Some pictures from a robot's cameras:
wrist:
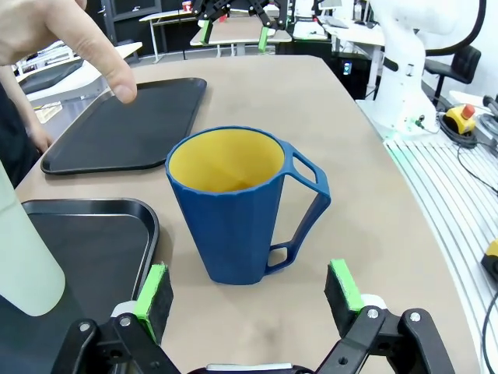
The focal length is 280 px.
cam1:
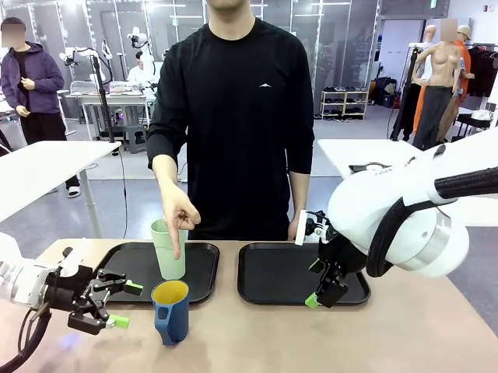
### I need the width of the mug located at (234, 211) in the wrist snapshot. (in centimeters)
9.9 cm.

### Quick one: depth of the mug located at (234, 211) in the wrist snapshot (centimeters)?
16.1 cm.

